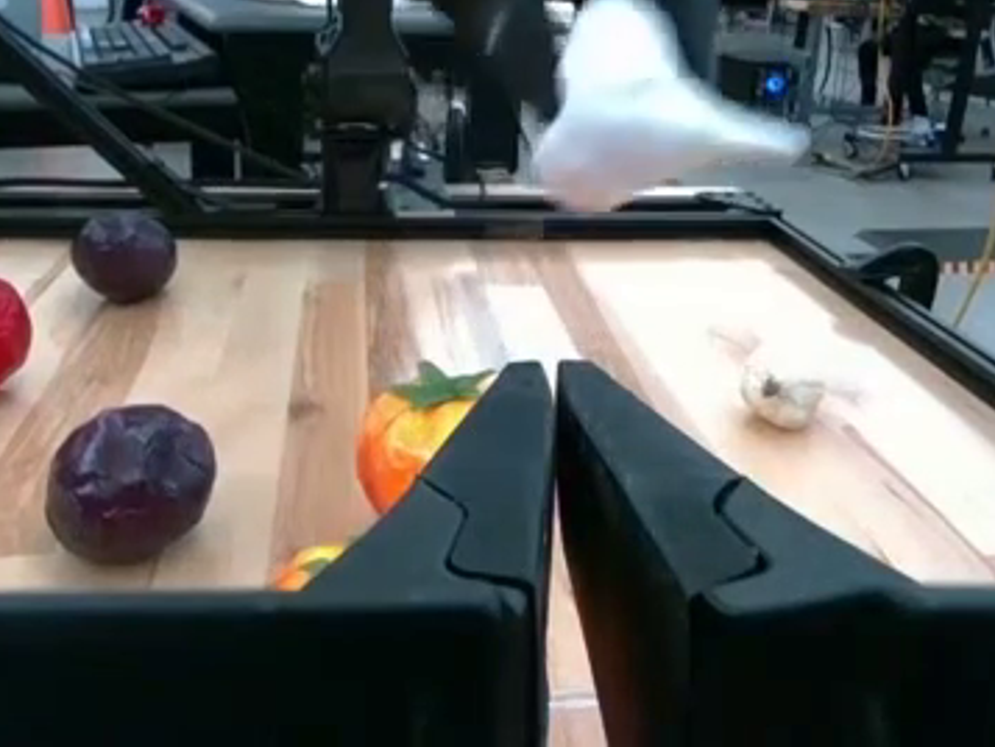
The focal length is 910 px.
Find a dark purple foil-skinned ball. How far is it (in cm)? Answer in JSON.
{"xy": [135, 466], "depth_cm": 35.9}
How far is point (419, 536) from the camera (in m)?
0.066
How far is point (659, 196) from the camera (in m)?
0.896
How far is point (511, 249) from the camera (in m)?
0.786
